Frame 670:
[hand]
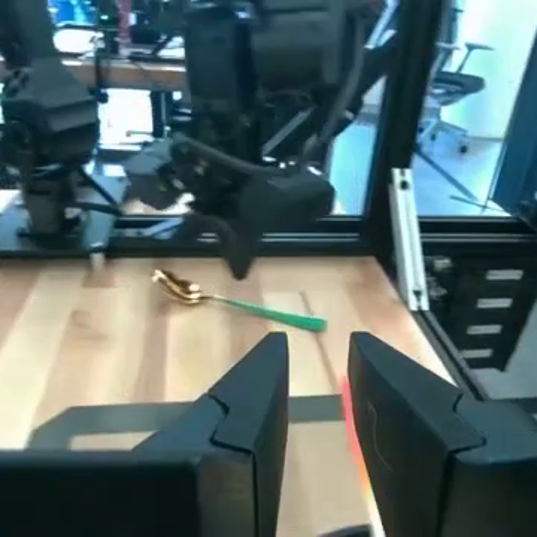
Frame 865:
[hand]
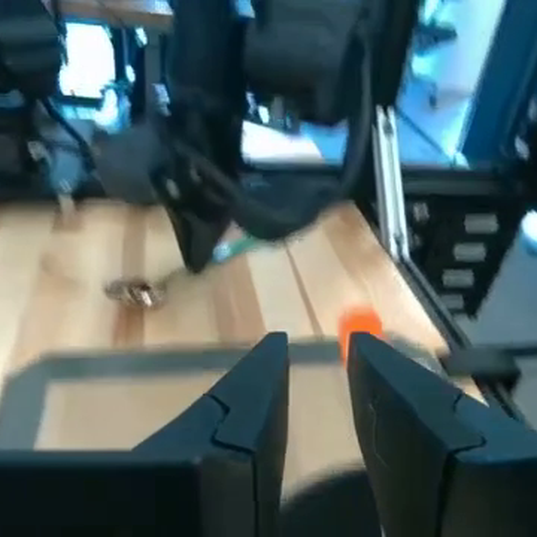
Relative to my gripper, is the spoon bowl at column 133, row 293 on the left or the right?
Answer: left
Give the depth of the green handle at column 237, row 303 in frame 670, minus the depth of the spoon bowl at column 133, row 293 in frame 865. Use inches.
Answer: 3.0
